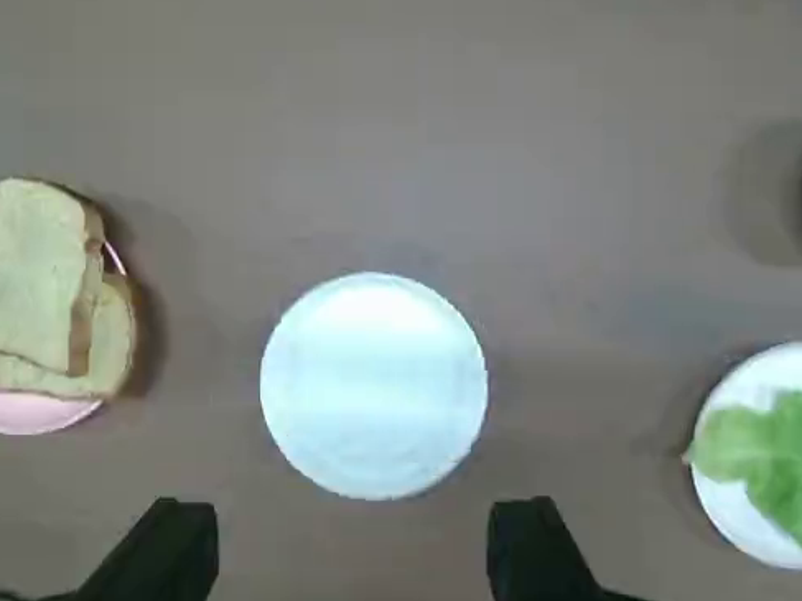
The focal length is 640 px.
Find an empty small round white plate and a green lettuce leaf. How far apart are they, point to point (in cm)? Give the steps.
Empty small round white plate: pixel (373, 384), depth ≈ 53.2 cm
Green lettuce leaf: pixel (799, 461), depth ≈ 51.5 cm
Offset in the image plane ≈ 35.4 cm
Depth offset = 53.2 − 51.5 = 1.7 cm
Total distance = √(offset in the image plane² + depth offset²) = √(35.4² + 1.7²) = 35.4 cm
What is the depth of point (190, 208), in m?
0.534
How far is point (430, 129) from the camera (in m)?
0.522
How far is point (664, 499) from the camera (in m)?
0.533
